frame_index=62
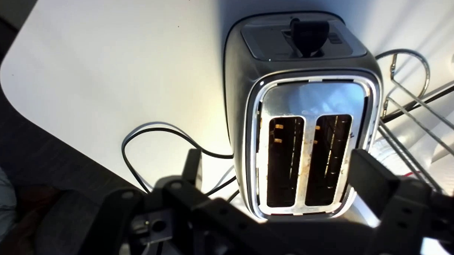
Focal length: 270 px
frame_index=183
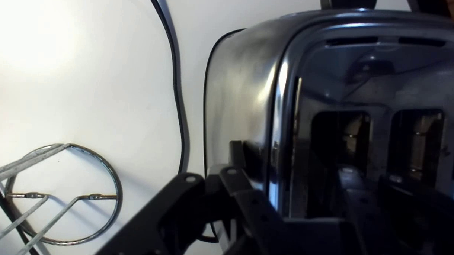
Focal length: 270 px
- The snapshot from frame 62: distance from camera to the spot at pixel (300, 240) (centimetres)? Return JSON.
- {"value_cm": 9}
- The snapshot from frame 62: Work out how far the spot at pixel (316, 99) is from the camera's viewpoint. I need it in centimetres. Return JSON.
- {"value_cm": 27}
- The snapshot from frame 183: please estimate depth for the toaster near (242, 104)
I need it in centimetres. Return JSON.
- {"value_cm": 18}
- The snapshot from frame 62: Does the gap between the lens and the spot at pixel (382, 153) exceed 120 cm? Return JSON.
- {"value": false}
